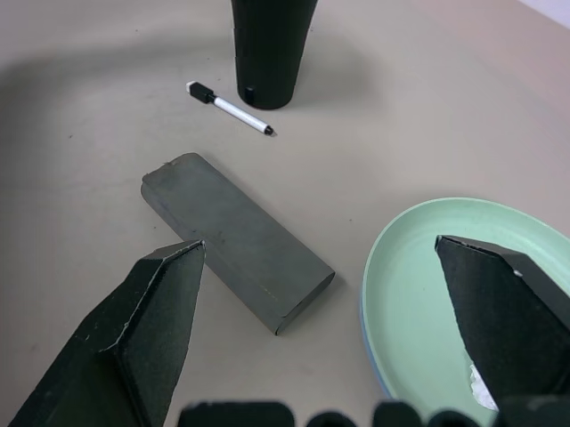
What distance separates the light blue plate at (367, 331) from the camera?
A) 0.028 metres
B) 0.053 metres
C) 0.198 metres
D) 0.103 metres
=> C
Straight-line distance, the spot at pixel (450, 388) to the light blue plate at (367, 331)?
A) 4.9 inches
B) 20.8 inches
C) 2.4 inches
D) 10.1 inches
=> C
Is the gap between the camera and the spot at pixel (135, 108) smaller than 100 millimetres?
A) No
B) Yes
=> A
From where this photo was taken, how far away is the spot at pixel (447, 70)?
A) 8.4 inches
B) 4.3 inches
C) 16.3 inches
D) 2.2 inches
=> C
